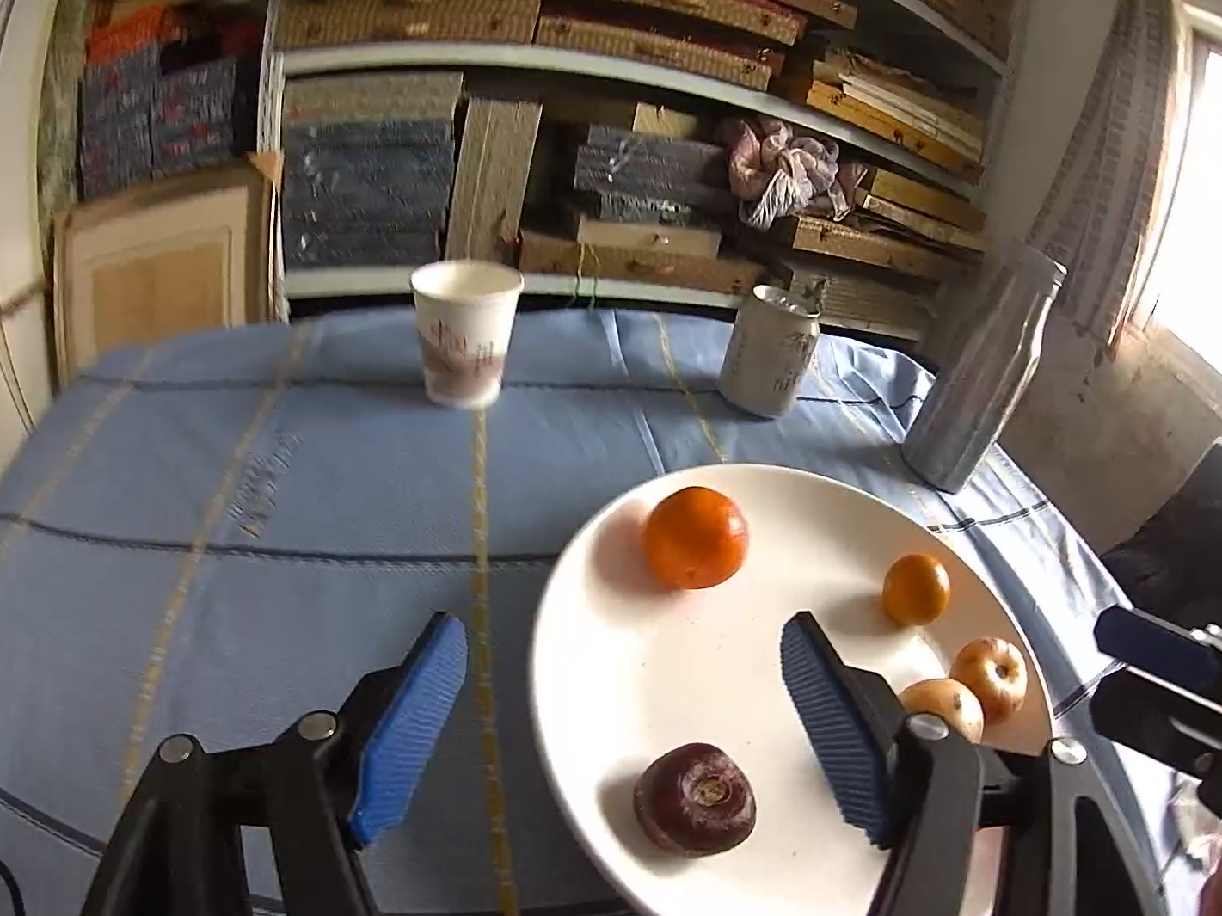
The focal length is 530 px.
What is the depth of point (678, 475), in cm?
26.7
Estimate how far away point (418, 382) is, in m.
0.357
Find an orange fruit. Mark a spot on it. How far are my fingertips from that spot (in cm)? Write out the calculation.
Where the fingertips would meet: at (620, 625), depth ≈ 13.1 cm
Orange fruit: at (694, 531), depth ≈ 22.7 cm
Ahead = object depth − fingertip depth = 22.7 − 13.1 = 9.6 cm
Right of the fingertips ≈ 3.2 cm
Down from the fingertips ≈ -1.6 cm
Straight-line distance = √(ahead² + right² + down²) = √(9.6² + 3.2² + (-1.6)²) = 10.2 cm
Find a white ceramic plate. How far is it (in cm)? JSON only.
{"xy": [636, 671], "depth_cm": 20.9}
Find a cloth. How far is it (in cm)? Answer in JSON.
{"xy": [230, 523], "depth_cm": 22.7}
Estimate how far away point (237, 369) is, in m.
0.330
